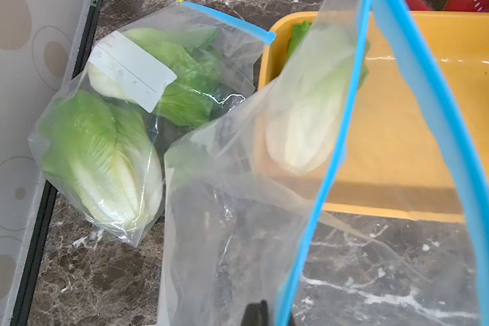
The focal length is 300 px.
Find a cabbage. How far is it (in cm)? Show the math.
Position in the image: (100, 162)
Edge pixels: (72, 96), (127, 231)
Apparent span = √((127 - 72)² + (231 - 96)²) = 146 px
Real span ≈ 17.1 cm
Depth = focal length × real span / apparent span = 300 × 17.1 / 146 = 35.1 cm
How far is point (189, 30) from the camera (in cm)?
39.5
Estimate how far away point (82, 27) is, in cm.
58.5
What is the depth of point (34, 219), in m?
0.464
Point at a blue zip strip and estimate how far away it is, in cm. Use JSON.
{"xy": [264, 35], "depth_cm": 37.8}
